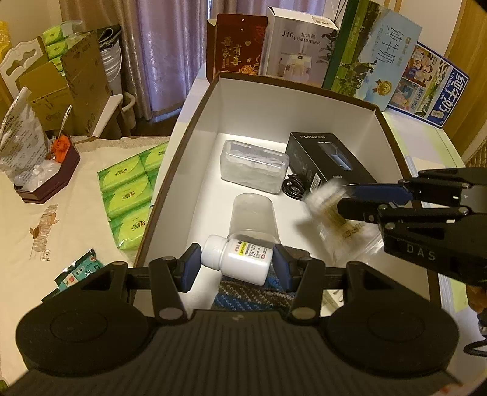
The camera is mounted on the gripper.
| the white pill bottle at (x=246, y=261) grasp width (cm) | 2.5 |
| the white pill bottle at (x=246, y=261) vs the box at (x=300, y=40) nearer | white pill bottle |
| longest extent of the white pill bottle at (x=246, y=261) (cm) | 4.5 |
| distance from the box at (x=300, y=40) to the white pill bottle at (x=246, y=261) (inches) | 16.6 |
